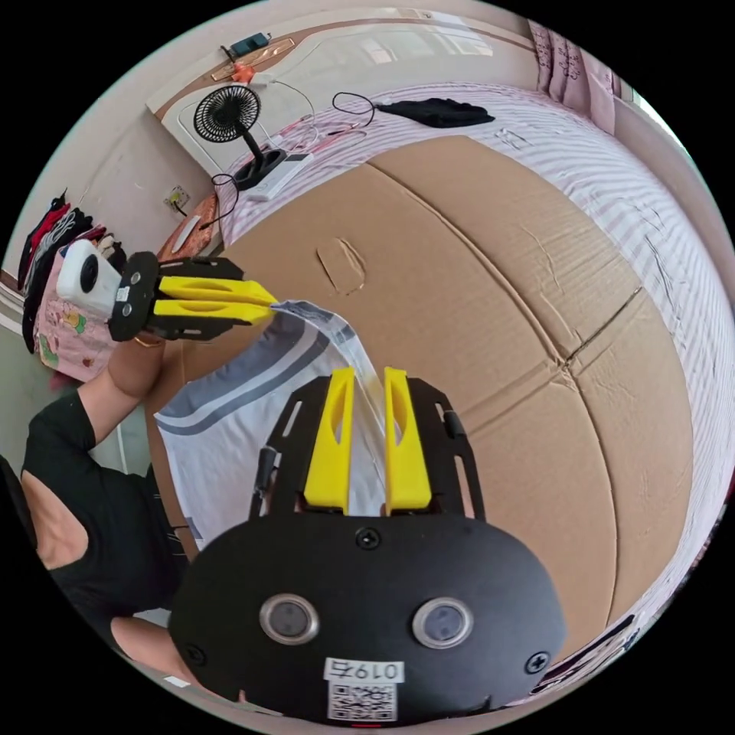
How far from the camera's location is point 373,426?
24.9cm

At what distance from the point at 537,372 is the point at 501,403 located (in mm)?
65

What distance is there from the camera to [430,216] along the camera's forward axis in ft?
0.993

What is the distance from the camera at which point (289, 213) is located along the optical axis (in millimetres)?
400

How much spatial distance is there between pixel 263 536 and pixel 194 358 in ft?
1.599

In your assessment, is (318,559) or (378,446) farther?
(378,446)

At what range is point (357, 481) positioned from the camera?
0.792 ft

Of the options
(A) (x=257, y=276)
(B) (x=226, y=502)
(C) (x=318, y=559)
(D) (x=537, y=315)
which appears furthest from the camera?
(A) (x=257, y=276)

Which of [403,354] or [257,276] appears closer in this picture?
[403,354]

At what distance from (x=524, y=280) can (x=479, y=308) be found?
0.091 meters

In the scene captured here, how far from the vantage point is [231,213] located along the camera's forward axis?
49.5 cm

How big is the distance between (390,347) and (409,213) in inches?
9.97

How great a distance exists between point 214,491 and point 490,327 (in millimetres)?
510

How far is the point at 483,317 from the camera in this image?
0.251 metres

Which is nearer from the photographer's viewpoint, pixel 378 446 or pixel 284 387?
pixel 378 446

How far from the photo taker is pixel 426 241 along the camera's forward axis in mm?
294

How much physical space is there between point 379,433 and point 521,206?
0.458 metres

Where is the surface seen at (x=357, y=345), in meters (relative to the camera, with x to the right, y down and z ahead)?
(-0.014, -0.034, 0.271)

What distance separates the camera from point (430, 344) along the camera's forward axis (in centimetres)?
26.2

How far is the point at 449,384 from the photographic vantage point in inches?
9.71

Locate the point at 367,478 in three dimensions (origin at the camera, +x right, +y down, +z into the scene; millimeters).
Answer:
(-2, 127, 240)

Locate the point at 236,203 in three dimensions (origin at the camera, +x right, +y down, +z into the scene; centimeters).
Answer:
(-43.4, -55.4, 49.2)

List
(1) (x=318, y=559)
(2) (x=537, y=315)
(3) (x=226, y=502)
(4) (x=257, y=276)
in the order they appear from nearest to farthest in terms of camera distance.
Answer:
(1) (x=318, y=559)
(2) (x=537, y=315)
(3) (x=226, y=502)
(4) (x=257, y=276)
